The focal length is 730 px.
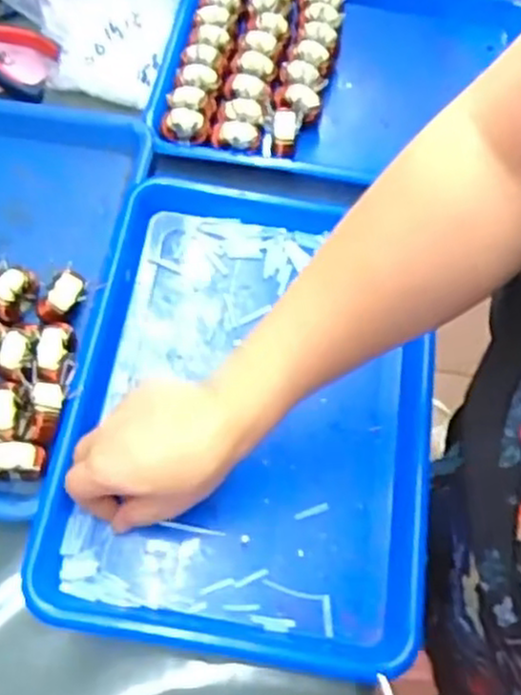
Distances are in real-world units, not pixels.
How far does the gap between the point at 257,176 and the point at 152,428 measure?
243 mm

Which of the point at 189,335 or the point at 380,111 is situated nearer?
the point at 189,335

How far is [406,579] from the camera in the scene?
0.476 meters

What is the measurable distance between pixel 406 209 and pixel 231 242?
24.5cm

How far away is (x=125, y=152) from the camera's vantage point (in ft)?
1.964

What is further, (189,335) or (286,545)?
(189,335)

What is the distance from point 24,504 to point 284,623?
0.604ft

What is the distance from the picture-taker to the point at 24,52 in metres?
0.640

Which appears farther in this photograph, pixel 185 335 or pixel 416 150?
pixel 185 335

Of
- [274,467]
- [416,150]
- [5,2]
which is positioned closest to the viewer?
[416,150]

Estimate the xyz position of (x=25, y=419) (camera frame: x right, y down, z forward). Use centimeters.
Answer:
(-15.6, 4.7, 48.5)

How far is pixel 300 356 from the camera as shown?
0.393 metres

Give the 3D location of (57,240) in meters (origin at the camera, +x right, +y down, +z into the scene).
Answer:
(-0.163, -0.087, 0.577)

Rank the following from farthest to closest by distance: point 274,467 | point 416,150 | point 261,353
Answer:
point 274,467
point 261,353
point 416,150

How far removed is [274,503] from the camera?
0.512 meters

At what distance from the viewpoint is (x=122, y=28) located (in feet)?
2.029

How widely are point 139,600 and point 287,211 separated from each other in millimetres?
304

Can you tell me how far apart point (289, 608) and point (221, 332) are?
197mm

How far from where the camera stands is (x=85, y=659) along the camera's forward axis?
47.5 cm

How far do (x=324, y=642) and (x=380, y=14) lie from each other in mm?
550

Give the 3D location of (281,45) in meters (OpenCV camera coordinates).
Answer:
(0.019, -0.269, 0.633)

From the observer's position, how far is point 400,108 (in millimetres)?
652

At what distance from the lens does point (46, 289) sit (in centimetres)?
52.8
